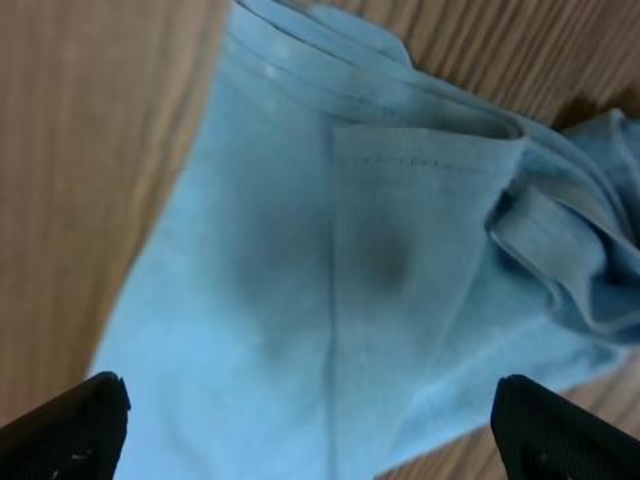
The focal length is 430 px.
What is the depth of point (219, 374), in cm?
17.0
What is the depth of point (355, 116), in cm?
12.9
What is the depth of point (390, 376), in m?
0.157
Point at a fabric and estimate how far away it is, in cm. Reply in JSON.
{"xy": [410, 248], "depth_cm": 13.4}
